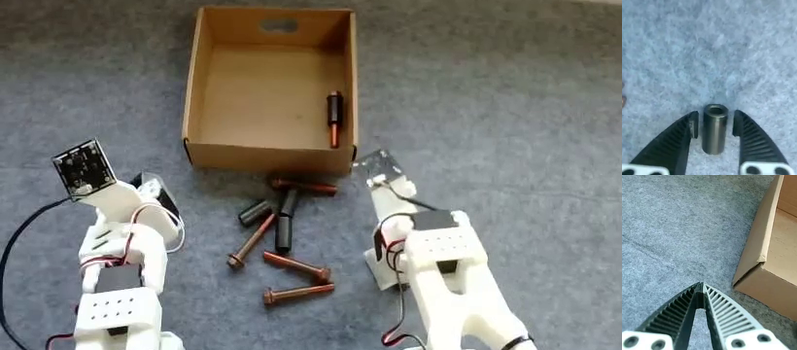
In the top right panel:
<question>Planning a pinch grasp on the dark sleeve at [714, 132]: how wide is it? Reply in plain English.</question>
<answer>The physical width of the dark sleeve at [714, 132] comes out to 1.5 centimeters.</answer>
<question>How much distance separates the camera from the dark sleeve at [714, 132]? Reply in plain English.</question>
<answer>The depth of the dark sleeve at [714, 132] is 10.8 centimeters.</answer>
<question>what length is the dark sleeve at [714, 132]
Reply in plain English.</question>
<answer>At full length, the dark sleeve at [714, 132] measures close to 3.4 centimeters.</answer>
